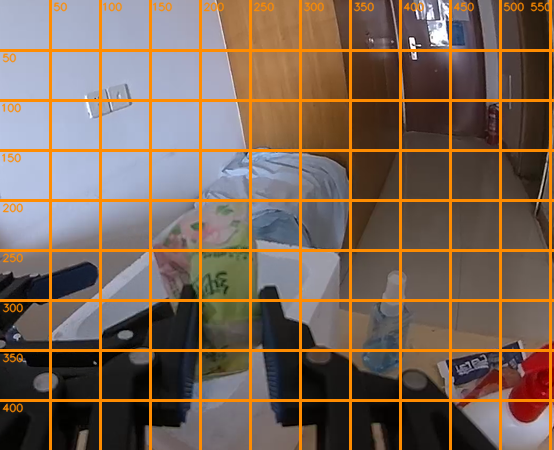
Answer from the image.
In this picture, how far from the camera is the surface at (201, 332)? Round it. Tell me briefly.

The z-distance from the camera to the surface at (201, 332) is 4 inches.

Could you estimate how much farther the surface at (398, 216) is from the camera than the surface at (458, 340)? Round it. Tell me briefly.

Relative to the surface at (458, 340), the surface at (398, 216) is further back by 65 inches.

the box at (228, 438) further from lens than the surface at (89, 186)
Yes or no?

No.

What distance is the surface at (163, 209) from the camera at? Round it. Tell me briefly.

The surface at (163, 209) has a depth from the camera of 49 inches.

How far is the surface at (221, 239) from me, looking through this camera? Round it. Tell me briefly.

The surface at (221, 239) is at a depth of 5 inches.

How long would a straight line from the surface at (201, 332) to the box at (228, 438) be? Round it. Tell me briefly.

The distance separating the surface at (201, 332) and the box at (228, 438) is roughly 3 inches.

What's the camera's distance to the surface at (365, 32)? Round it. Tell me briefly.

The surface at (365, 32) sits 64 inches from the camera.

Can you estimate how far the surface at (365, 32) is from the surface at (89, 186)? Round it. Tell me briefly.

As the crow flies, the surface at (89, 186) to the surface at (365, 32) is 67 inches.

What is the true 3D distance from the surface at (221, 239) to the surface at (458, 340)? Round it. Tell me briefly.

The surface at (221, 239) and the surface at (458, 340) are 14 inches apart.

